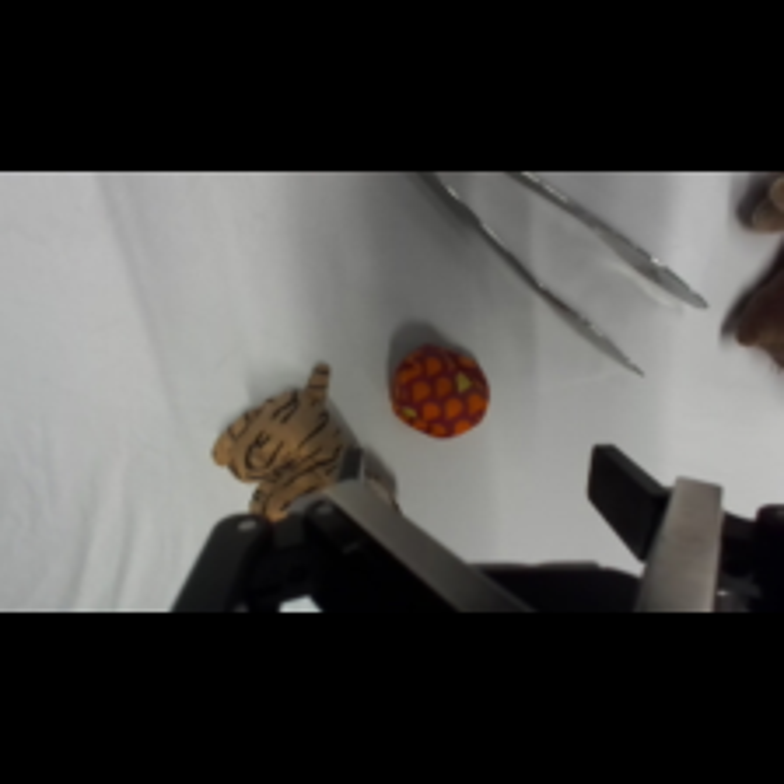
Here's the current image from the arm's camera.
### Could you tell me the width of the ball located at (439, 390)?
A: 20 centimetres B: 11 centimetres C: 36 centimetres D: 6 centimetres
D

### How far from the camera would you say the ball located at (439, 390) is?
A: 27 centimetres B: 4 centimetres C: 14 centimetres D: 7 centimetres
A

